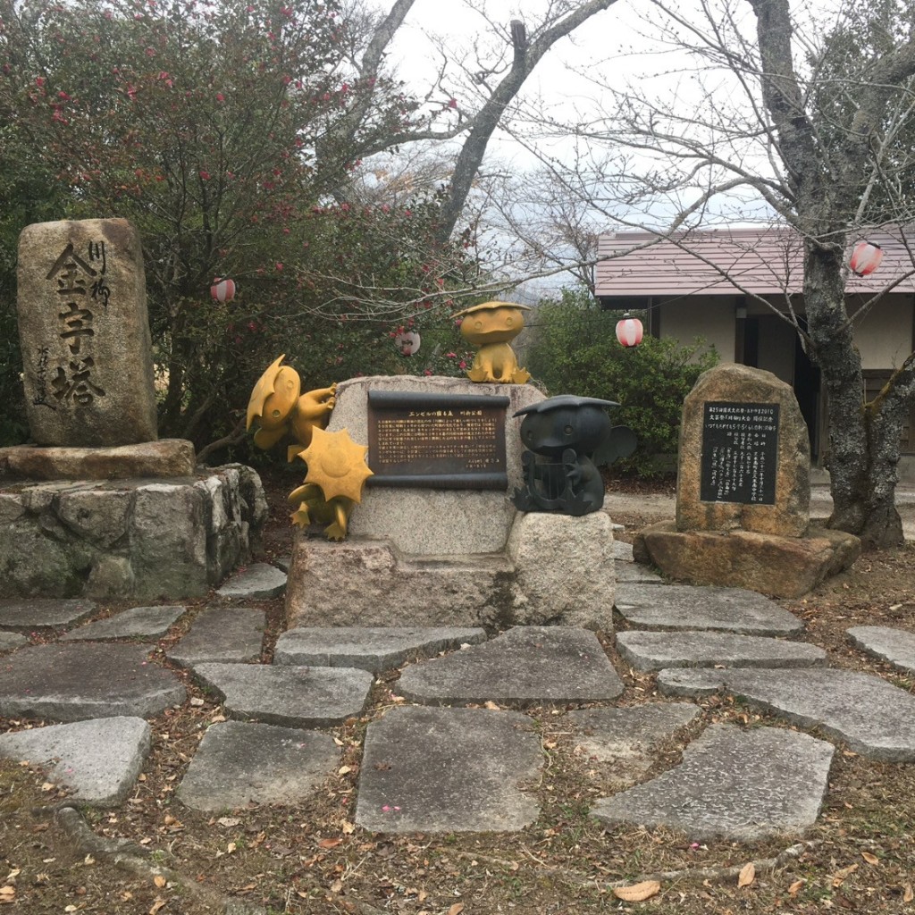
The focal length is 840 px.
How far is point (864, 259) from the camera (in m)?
7.27
